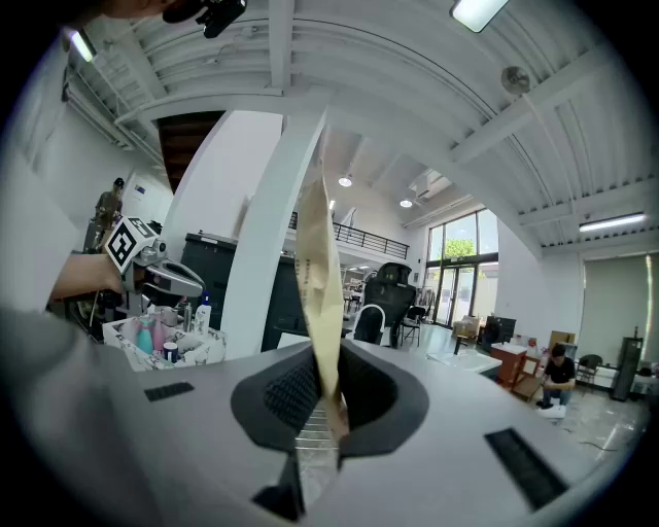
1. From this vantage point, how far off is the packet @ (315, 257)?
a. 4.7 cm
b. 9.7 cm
b. 9.7 cm
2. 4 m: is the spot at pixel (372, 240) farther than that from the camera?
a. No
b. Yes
b. Yes
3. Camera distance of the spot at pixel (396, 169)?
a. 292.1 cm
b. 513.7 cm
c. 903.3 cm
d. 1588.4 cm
b. 513.7 cm
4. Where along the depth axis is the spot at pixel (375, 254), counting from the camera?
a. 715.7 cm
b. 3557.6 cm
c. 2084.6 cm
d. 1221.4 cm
a. 715.7 cm
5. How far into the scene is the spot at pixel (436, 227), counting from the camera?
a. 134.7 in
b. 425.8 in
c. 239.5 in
c. 239.5 in
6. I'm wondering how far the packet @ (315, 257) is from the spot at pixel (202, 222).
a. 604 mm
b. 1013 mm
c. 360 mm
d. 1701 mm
d. 1701 mm
